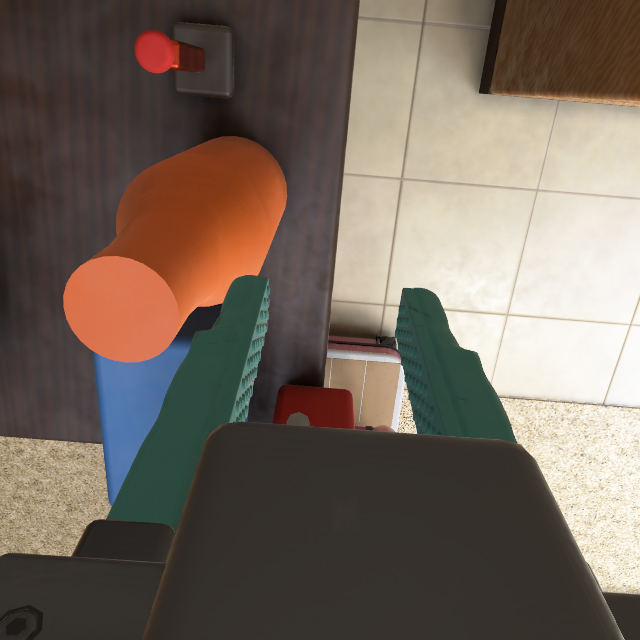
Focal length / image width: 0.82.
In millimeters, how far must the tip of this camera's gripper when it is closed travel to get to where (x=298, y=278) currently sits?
422

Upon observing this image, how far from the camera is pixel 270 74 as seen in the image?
50.6cm

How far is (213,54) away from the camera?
0.482 metres

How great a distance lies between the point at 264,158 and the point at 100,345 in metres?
0.284

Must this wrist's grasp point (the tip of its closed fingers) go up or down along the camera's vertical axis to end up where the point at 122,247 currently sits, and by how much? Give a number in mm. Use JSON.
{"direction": "up", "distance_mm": 31}

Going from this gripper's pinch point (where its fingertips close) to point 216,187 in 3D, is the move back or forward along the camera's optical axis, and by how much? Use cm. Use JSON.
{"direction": "forward", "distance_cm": 18.5}

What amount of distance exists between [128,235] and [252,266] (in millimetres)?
111

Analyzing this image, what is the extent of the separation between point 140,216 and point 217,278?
0.057m

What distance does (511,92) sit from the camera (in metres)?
1.076

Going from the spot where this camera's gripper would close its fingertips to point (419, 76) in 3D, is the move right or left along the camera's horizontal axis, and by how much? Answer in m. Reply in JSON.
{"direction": "right", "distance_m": 0.239}

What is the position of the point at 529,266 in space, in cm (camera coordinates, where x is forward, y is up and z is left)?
(148.8, 15.0, -58.6)

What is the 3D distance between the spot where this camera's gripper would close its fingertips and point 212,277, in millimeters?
167

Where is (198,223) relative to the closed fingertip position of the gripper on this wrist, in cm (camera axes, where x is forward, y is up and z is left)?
(15.2, 5.4, 7.7)

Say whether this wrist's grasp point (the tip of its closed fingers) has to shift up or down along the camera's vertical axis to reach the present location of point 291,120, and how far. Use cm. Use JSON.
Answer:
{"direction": "up", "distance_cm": 19.1}

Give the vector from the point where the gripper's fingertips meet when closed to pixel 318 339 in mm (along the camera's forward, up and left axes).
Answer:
(448, -27, 6)

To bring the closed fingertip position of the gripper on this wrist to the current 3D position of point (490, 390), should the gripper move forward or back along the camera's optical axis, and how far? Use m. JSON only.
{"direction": "back", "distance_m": 0.053}

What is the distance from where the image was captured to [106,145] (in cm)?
53.5

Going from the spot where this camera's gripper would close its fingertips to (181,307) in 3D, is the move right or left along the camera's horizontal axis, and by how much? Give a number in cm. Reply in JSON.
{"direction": "left", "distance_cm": 7.3}

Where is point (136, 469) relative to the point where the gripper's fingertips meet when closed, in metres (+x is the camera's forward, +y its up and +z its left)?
(-0.081, -0.029, 0.034)

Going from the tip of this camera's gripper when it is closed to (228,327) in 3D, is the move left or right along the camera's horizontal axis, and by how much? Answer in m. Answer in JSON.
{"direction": "left", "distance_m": 0.027}
